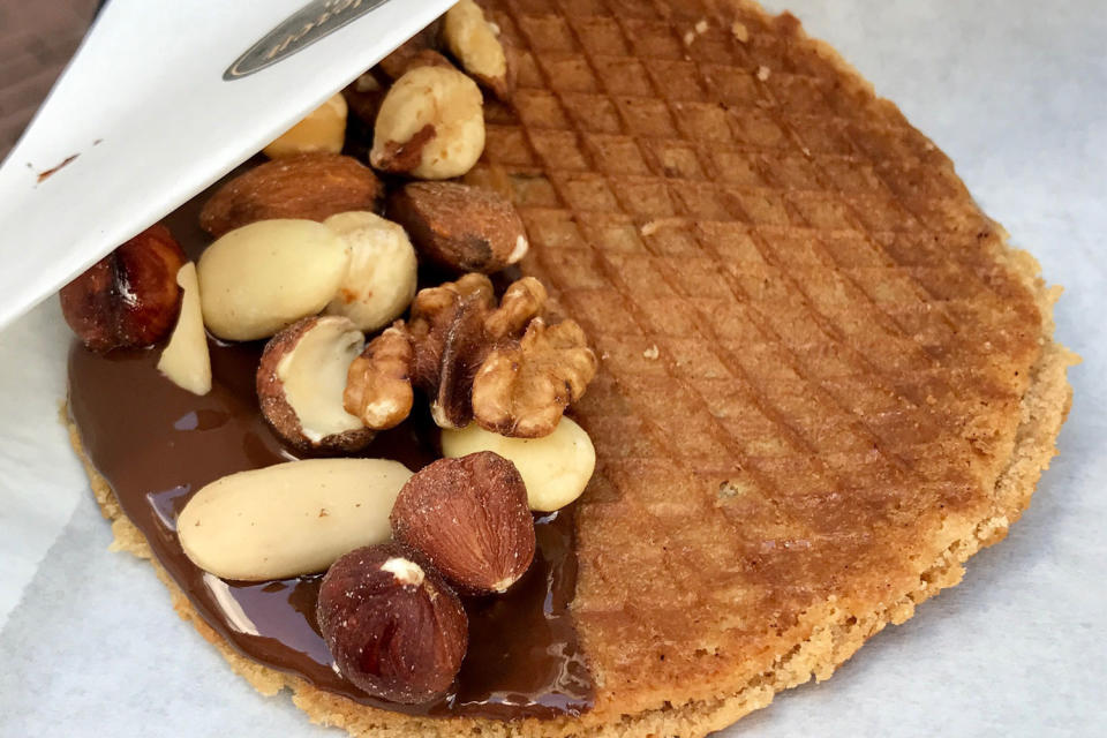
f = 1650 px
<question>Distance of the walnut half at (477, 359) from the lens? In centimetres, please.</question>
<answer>About 16.8 cm</answer>
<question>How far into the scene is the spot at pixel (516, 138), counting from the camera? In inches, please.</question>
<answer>About 7.8 in</answer>
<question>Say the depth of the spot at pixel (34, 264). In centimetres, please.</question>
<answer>About 14.2 cm</answer>
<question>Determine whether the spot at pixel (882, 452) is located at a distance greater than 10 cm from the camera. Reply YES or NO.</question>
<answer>YES</answer>
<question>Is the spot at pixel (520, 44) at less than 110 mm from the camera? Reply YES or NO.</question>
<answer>NO</answer>
